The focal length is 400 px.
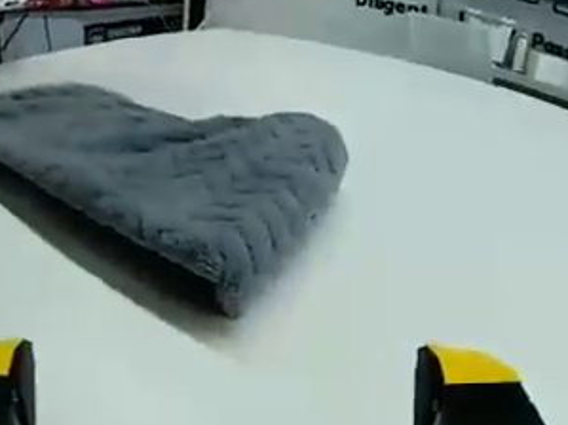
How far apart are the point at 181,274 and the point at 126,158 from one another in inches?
3.95

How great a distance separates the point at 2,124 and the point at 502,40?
2.33 m

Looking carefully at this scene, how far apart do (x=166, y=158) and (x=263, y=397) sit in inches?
6.77

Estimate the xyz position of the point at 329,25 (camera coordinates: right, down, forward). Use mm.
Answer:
(357, -1314, 2617)

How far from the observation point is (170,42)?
2.984ft

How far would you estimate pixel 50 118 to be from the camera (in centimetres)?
31.1

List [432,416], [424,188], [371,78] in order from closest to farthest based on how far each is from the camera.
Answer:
[432,416], [424,188], [371,78]

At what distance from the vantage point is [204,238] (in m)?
0.18

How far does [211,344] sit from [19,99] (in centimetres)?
31.4

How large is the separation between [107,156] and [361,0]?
2.69m

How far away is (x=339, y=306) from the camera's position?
21.8cm

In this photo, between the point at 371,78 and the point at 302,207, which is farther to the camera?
the point at 371,78

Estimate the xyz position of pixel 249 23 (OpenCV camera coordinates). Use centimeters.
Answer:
(-23.2, -142.0, 277.1)

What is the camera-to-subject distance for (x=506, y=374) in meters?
0.09

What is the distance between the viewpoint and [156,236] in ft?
0.61

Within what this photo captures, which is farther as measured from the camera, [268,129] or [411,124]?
[411,124]

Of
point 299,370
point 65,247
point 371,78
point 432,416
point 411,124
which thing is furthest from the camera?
point 371,78

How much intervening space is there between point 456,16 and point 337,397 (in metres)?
2.74

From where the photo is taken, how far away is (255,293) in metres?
0.22

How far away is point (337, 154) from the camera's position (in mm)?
292

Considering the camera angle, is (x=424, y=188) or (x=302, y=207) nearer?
(x=302, y=207)

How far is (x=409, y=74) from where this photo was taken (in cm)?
89.8

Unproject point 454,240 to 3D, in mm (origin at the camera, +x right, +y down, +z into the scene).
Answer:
(132, 24, 289)
